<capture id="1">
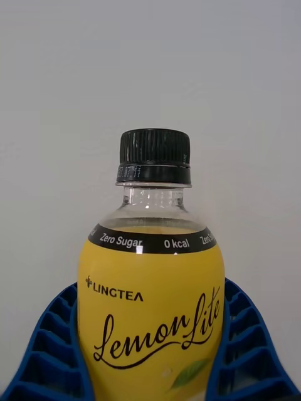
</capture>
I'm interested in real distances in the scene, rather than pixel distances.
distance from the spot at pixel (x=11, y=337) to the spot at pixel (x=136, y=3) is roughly 29 cm
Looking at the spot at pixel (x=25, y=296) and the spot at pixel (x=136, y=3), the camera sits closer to the spot at pixel (x=25, y=296).
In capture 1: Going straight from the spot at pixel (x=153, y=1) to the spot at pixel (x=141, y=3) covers 1 cm.
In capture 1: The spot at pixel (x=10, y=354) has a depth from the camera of 19 cm.
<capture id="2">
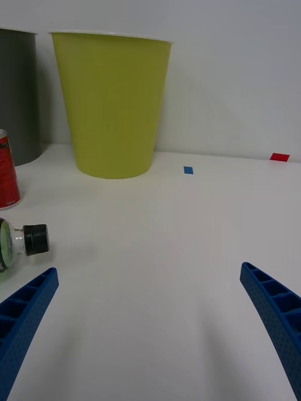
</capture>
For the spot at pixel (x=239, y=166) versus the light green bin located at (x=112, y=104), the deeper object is the spot at pixel (x=239, y=166).
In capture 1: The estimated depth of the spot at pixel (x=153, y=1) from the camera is 21 cm.
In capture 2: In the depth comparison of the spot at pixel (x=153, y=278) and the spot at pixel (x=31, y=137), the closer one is the spot at pixel (x=153, y=278).
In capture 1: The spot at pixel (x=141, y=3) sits 21 cm from the camera.
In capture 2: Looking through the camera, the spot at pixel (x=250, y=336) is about 22 cm away.
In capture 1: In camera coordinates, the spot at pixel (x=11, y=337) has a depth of 18 cm.
